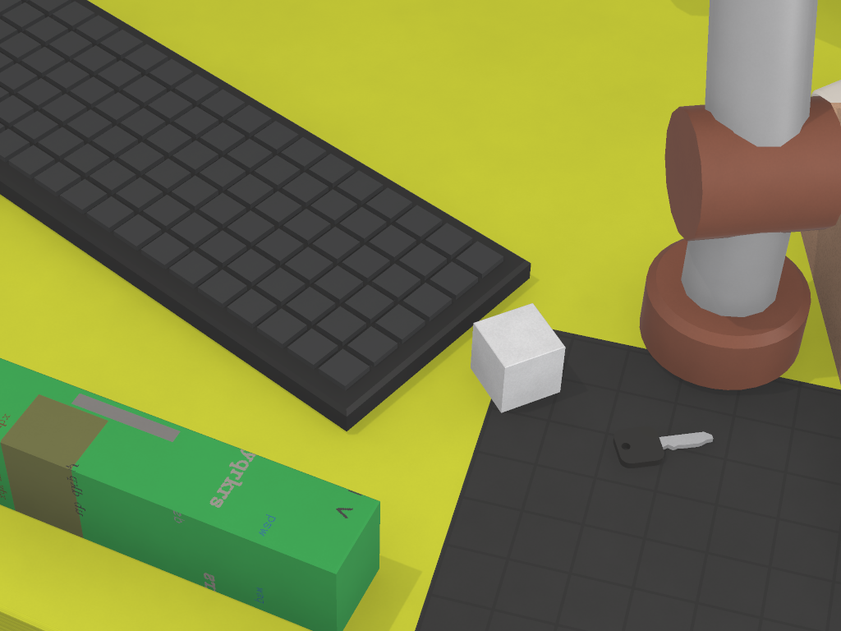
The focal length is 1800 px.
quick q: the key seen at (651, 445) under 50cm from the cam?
nope

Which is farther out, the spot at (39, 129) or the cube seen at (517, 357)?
spot at (39, 129)

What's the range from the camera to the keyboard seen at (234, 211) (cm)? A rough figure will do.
87

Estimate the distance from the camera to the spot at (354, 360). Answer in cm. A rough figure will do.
80

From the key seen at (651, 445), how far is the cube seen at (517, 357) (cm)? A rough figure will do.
7

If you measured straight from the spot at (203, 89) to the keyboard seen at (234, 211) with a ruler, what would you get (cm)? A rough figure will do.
10

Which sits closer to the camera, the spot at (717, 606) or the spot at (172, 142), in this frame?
spot at (717, 606)

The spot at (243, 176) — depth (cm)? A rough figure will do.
89

